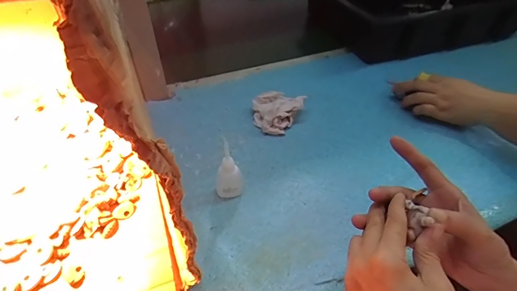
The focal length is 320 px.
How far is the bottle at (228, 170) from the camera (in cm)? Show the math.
Edges: (223, 136), (223, 198)
Actual size ≈ 7.7 cm
Size in pixels = 198 − 136 = 62 px
Depth = focal length × actual size / size in pixels = 320 × 7.7 / 62 = 39.7 cm
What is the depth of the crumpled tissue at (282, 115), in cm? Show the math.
Edges: (252, 106), (303, 106)
Actual size ≈ 8.2 cm
Size in pixels = 303 − 252 = 51 px
Depth = focal length × actual size / size in pixels = 320 × 8.2 / 51 = 51.5 cm
